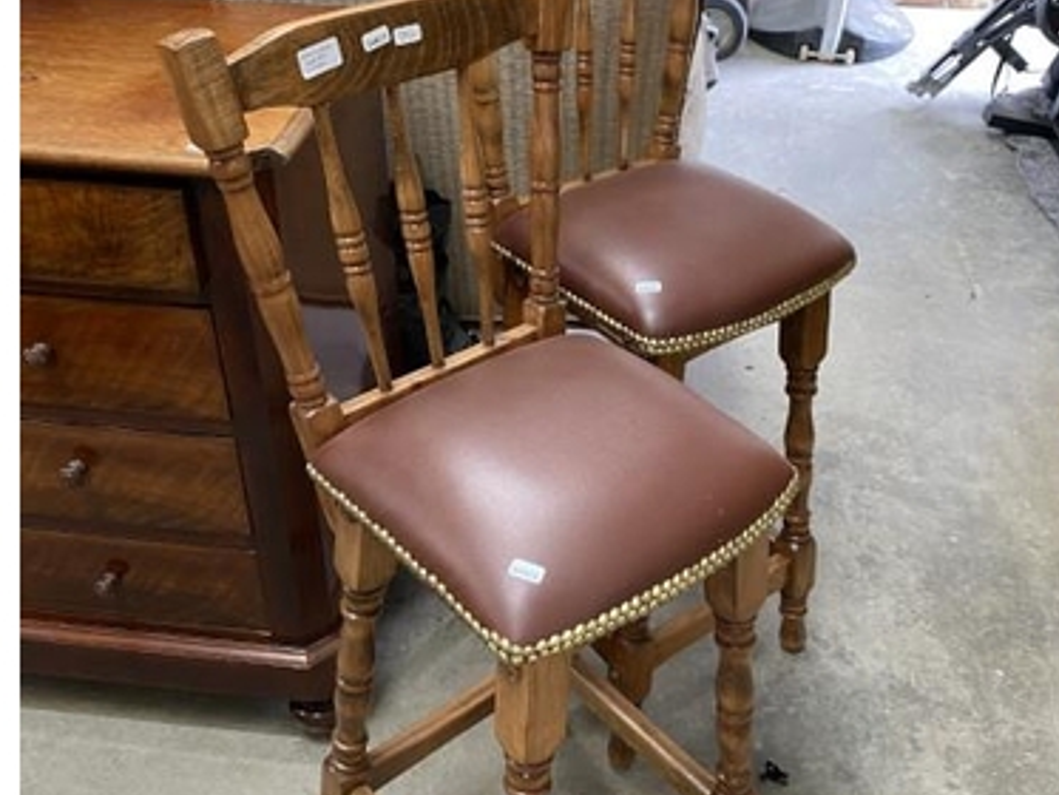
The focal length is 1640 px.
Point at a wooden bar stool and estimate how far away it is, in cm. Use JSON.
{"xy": [495, 489], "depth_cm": 162.4}
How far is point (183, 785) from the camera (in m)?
2.230
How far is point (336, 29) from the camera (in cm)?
155.1
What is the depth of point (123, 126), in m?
1.816
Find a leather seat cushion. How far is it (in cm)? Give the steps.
Location: (555, 489)
Edges: (322, 484), (793, 489)
Size in the image = √((793 − 322)² + (489 − 484)²) = 471 px
Physical size ≈ 47.7 cm
Depth = focal length × physical size / size in the image = 1640 × 47.7 / 471 = 166.1 cm
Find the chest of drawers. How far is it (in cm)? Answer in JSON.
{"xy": [163, 370], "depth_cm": 197.1}
